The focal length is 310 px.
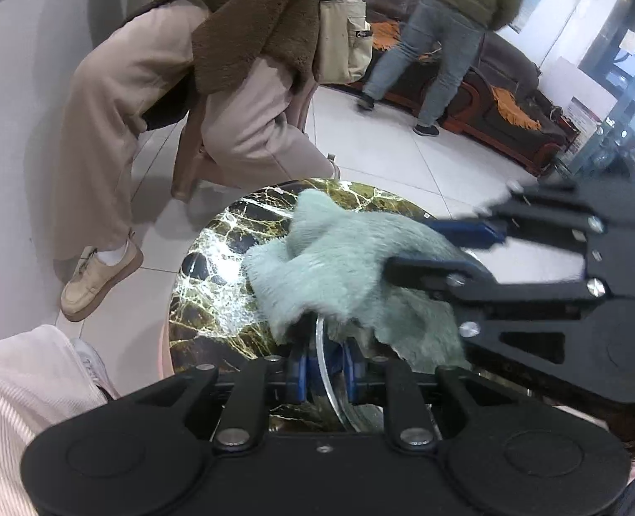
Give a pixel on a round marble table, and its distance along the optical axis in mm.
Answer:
[210, 278], 190 mm

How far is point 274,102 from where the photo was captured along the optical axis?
20.09 inches

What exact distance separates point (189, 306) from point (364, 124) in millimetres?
1468

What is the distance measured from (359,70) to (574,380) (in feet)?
2.078

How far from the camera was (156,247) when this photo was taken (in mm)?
776

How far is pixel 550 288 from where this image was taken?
0.093m

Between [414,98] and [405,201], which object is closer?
[405,201]

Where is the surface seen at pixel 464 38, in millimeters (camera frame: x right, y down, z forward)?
(701, -1077, 1097)

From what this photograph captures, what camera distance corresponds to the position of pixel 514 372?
8.8cm

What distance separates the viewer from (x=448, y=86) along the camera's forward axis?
4.310 feet

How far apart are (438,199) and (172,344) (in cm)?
124.1

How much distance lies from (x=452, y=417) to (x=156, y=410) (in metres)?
0.076

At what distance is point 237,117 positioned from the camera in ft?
1.578

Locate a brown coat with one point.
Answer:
(218, 91)

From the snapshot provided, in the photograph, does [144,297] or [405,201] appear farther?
[144,297]

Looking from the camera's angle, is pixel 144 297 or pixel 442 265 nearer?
pixel 442 265

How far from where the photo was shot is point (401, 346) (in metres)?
0.151

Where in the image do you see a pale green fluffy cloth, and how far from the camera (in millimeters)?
[343, 262], 146 millimeters

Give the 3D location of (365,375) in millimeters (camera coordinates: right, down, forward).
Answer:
(16, 39, 97)

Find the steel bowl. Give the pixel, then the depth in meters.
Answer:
(335,408), 0.102 meters

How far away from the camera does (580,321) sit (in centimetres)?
7.9
